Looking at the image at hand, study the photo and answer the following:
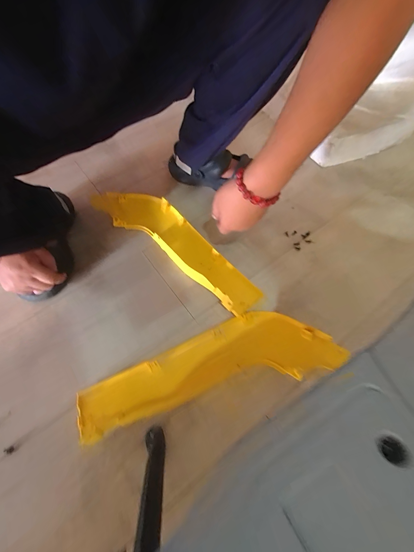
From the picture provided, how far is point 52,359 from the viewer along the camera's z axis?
0.45m

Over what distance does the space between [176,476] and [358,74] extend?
0.53m

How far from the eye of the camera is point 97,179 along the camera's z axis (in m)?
0.66

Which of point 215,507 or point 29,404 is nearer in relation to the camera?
point 215,507

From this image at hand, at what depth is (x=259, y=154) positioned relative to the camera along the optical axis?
0.30m

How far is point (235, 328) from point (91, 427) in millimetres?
272

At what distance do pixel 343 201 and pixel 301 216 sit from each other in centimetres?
12.1

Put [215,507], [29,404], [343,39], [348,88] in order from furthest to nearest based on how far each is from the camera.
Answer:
[29,404]
[215,507]
[348,88]
[343,39]

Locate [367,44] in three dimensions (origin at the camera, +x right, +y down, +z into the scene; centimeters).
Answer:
(14.3, -20.6, 21.6)

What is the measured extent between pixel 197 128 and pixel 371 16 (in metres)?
0.30

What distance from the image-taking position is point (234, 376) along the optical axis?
16.29 inches

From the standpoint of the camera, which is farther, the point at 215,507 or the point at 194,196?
the point at 194,196

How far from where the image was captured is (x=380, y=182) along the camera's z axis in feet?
2.04

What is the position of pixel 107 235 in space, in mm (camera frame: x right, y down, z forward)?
(-230, -93, 563)

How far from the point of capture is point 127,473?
358 mm

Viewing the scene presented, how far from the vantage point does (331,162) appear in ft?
2.11

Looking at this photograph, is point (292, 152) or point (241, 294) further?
point (241, 294)

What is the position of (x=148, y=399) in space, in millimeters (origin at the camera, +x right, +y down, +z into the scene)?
(-94, 197, 388)

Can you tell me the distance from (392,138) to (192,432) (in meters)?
0.84

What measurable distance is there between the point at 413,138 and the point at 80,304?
0.99 m

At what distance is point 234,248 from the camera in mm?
535

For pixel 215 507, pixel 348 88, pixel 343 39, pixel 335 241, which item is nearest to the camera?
pixel 343 39

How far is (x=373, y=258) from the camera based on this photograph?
1.700ft
